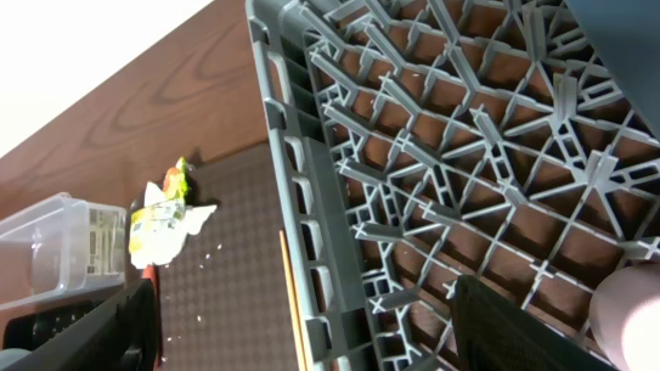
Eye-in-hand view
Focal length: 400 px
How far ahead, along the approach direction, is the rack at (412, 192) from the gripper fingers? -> Approximately 23.7 cm
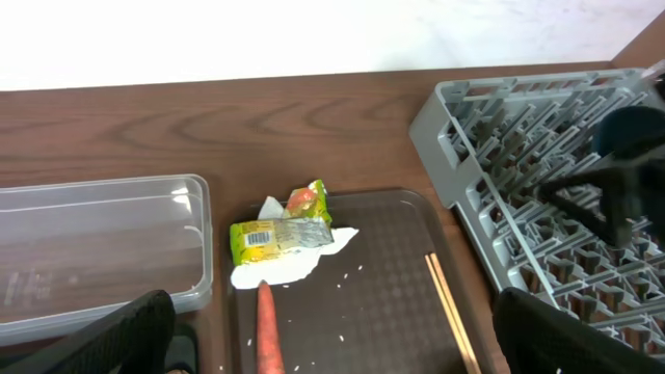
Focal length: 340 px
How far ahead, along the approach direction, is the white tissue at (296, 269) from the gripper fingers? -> Approximately 25.7 cm
